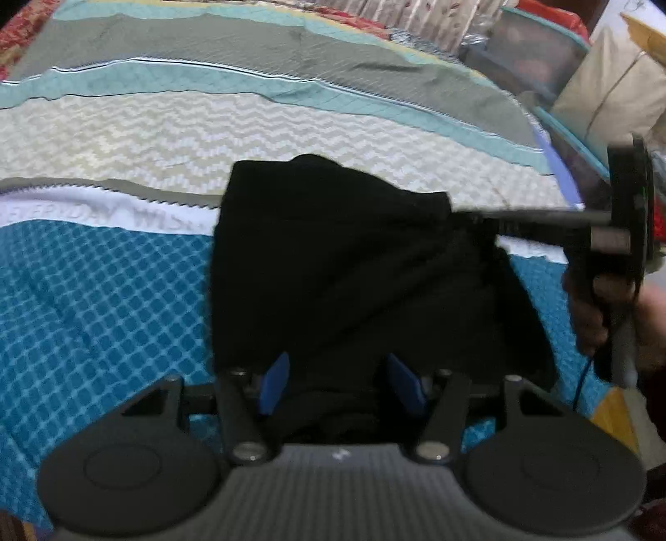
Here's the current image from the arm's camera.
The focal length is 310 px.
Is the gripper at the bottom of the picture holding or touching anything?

Yes, its blue-tipped fingers are touching a piece of black fabric.

is point (551,510) behind the bed at (104,300) depth-wise
Write 1 for yes and 0 for no.

0

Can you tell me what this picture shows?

A black piece of cloth lies on a blue, grey and white patterned bedspread, with a gripper in front of it and a hand holding another device on the right.

What's the distance from my viewpoint to point (448,236)? [cm] Just the number.

21.6

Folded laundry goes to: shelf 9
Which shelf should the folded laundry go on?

The folded laundry should go on shelf 9.

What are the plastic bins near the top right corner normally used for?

Storing things

